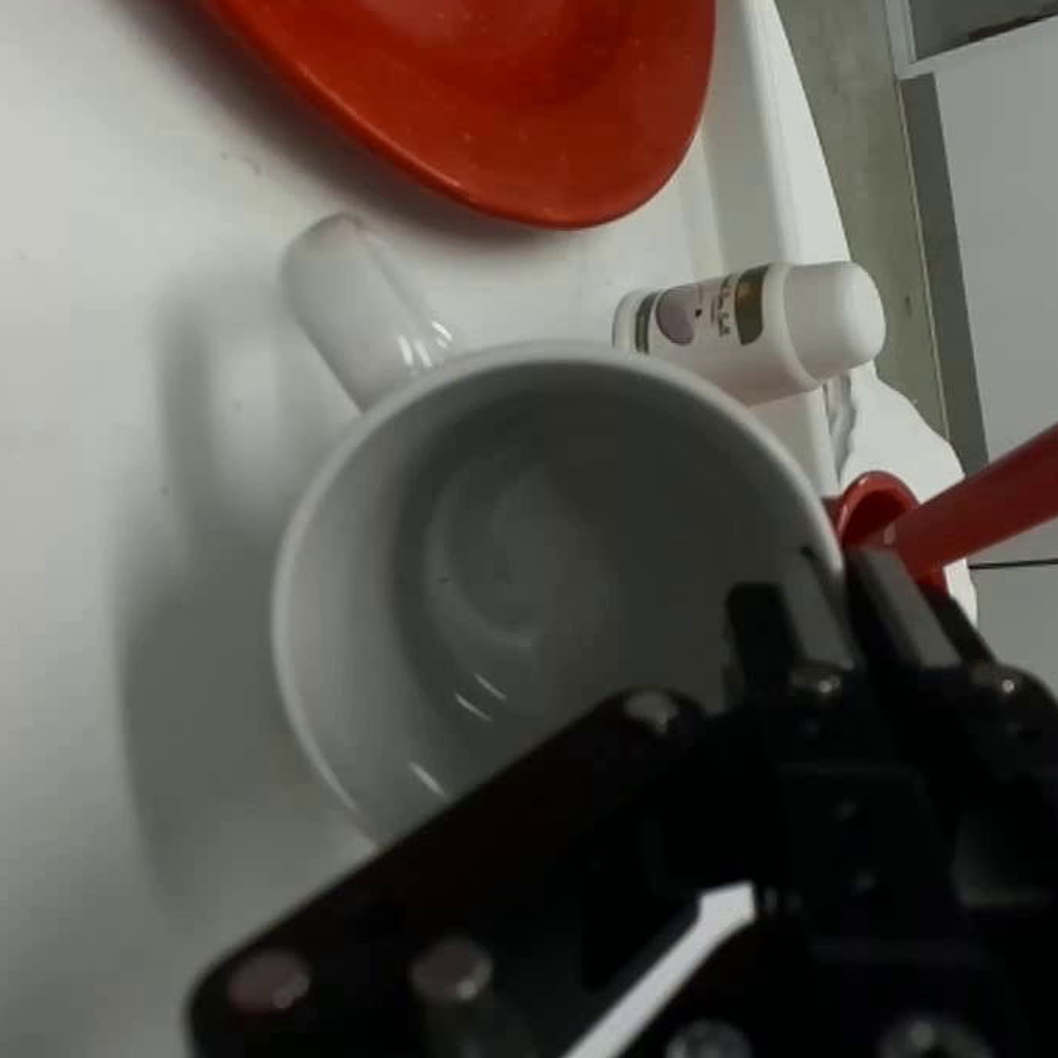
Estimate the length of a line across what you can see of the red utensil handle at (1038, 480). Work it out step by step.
Actual size ≈ 1.4 cm
Edges: (1019, 445), (1057, 515)
Apparent size = √((1057 − 1019)² + (515 − 445)²) = 80 px
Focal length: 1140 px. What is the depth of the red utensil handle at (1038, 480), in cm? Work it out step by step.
Distance = focal length × actual size ÷ apparent size = 1140 × 1.4 ÷ 80 = 19.9 cm
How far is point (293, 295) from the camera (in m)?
0.208
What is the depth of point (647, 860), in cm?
12.0
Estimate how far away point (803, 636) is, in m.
0.143
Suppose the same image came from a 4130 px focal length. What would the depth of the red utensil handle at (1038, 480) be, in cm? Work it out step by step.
Distance = focal length × actual size ÷ apparent size = 4130 × 1.4 ÷ 80 = 72.3 cm
